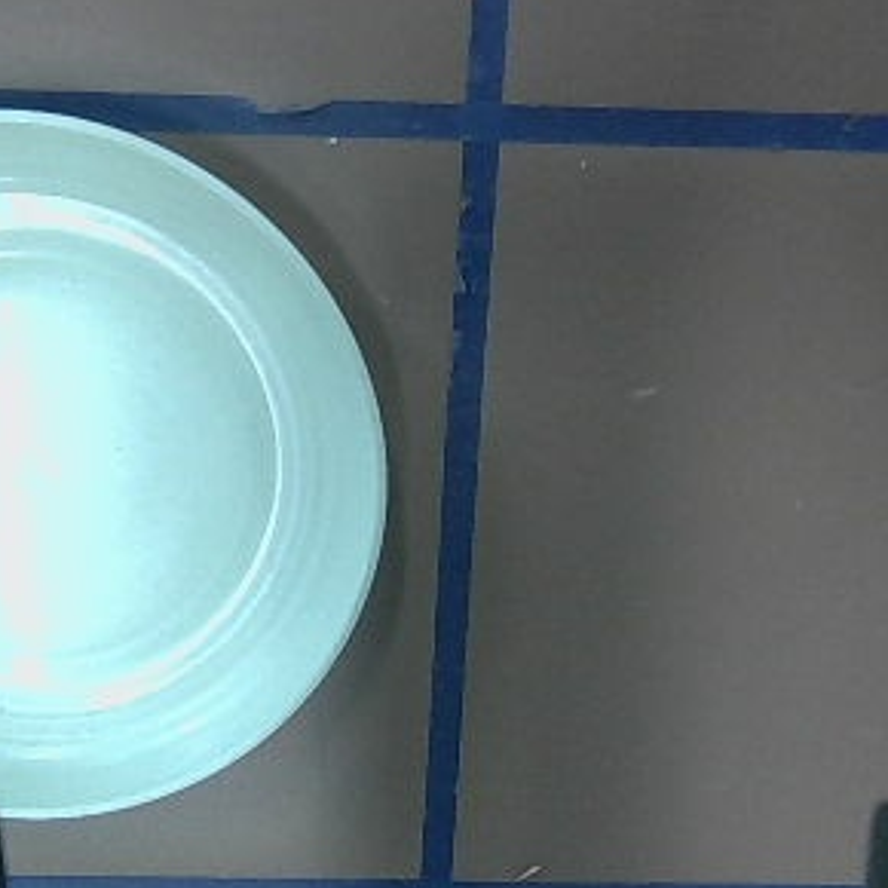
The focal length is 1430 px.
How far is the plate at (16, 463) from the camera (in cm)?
40.2
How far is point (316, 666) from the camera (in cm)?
40.6
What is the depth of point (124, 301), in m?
0.39
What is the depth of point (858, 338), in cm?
40.6
